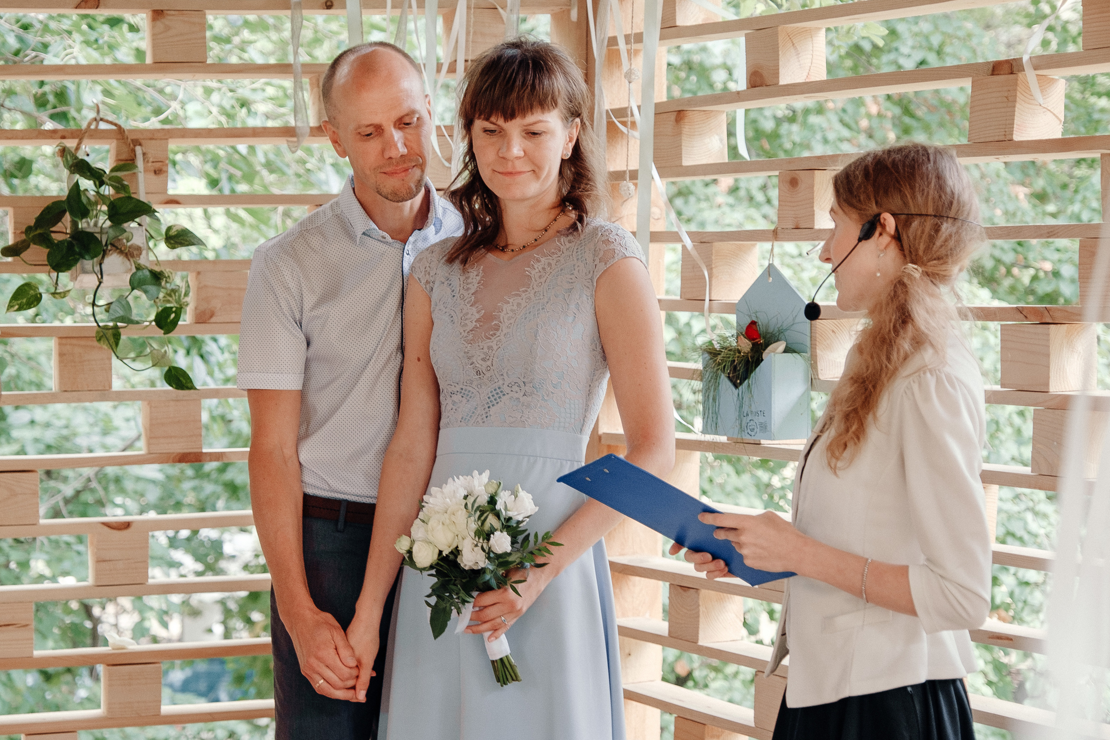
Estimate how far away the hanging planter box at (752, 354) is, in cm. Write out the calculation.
Opposite edges: (769, 264), (772, 440)
Physical size ≈ 29.3 cm
Size in pixels = √((772 - 769)² + (440 - 264)²) = 176 px
Focal length ≈ 1910 px
Distance from the camera = focal length × physical size / size in pixels = 1910 × 29.3 / 176 = 318.0 cm
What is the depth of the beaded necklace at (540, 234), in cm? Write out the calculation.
Opposite edges: (496, 248), (567, 208)
Physical size ≈ 12.3 cm
Size in pixels = √((567 - 496)² + (248 - 208)²) = 81 px
Distance from the camera = focal length × physical size / size in pixels = 1910 × 12.3 / 81 = 290.0 cm
